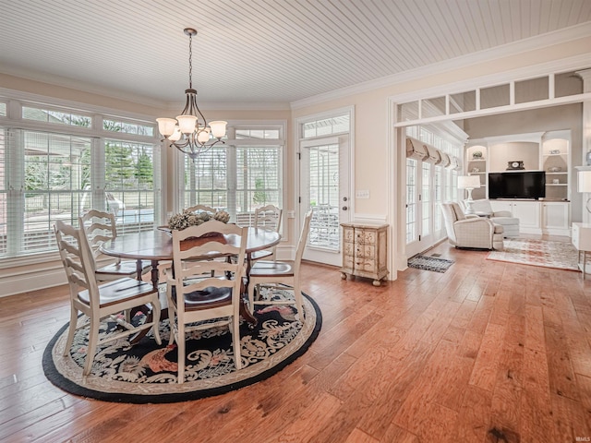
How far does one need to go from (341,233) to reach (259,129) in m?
2.35

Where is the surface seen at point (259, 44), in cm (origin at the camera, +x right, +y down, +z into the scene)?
(-38, -188, 322)

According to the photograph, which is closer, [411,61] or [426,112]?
[411,61]

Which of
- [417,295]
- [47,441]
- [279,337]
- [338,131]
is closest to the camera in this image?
[47,441]

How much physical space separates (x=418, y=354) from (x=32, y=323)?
3493 mm

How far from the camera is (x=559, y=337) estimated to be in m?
2.54

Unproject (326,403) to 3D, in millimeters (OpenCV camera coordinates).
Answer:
(182, 1072, 1781)

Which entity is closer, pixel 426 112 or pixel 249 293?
pixel 249 293

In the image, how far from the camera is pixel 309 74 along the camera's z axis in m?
4.04

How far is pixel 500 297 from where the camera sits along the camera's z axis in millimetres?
3508

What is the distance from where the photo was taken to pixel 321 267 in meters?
5.06

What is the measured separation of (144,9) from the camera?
2574 mm

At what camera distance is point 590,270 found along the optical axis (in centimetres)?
427

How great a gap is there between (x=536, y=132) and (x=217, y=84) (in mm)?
8707

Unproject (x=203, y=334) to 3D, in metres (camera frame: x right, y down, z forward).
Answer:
(-0.80, 0.98, 2.63)

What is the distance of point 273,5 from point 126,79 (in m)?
2.68

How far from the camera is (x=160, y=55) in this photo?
3.43 m

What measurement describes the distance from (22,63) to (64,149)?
1.06m

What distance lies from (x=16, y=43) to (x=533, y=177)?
1100 centimetres

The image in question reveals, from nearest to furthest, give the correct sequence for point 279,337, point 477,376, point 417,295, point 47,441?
point 47,441, point 477,376, point 279,337, point 417,295

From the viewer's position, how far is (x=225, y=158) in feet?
17.5

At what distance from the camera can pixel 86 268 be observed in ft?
6.63

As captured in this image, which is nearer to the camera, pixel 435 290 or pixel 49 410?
pixel 49 410
